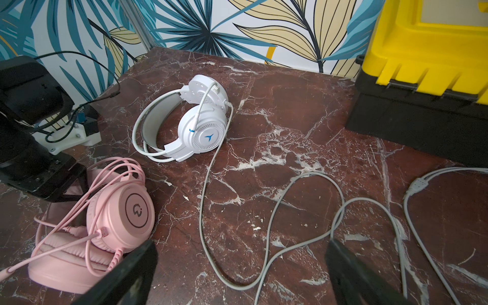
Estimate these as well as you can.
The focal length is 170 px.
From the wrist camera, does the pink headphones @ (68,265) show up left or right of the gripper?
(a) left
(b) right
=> a
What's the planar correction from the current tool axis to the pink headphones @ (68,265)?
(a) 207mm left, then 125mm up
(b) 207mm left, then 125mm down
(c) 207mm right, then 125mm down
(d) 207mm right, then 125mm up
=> b
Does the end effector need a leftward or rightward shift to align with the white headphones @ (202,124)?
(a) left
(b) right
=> a
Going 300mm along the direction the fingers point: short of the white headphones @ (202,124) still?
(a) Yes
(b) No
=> b
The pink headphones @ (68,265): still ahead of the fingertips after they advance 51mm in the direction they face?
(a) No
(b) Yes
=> b
